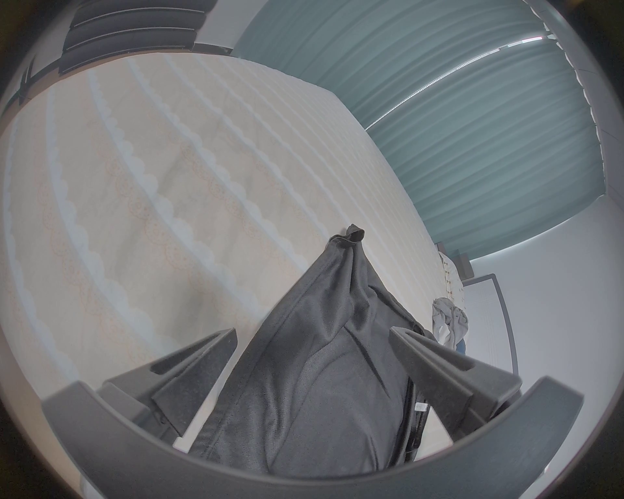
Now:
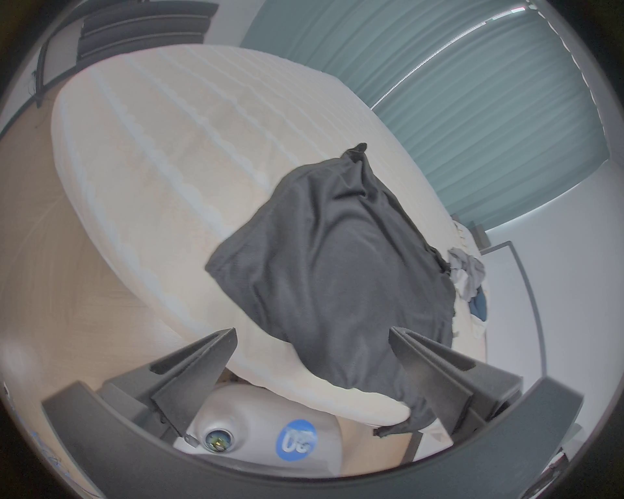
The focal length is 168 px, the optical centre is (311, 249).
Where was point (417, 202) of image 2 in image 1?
[409, 260]
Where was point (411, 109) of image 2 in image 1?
[409, 133]
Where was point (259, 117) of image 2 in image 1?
[196, 217]
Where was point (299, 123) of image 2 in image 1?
[268, 202]
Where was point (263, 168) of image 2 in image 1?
hidden
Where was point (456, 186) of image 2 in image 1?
[445, 216]
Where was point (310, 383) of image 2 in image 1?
out of view
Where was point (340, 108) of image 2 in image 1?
[334, 141]
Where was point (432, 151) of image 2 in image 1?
[425, 179]
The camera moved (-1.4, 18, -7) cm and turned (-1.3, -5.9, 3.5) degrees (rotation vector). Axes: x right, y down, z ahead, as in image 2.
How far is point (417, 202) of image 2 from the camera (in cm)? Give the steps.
Same point in image 1: (409, 260)
Lens distortion: too large to triangulate
Depth by eye ≈ 55.3 cm
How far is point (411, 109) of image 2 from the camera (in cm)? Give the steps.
Same point in image 1: (409, 133)
Lens distortion: too large to triangulate
Depth by eye ≈ 101.2 cm
